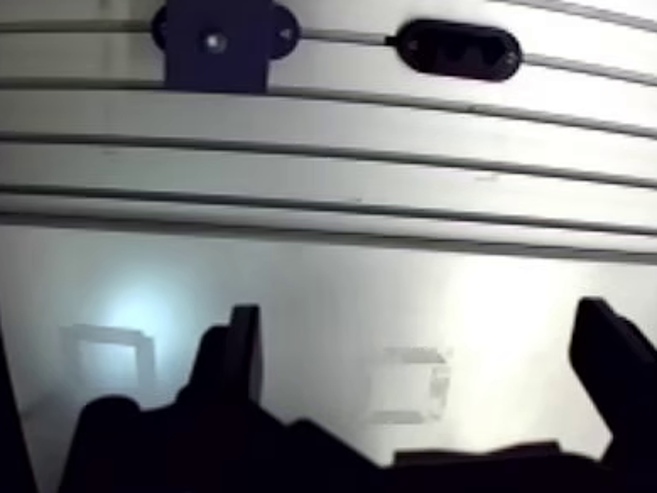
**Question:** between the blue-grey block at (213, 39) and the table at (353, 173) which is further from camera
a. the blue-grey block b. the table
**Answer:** b

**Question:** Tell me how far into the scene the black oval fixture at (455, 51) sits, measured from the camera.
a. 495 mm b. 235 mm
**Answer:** a

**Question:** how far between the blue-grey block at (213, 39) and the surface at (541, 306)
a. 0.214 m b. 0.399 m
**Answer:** b

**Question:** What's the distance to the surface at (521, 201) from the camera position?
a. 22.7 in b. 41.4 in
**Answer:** a

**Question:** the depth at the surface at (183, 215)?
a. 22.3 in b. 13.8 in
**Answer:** a

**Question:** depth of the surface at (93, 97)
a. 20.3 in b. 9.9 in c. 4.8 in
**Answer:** a

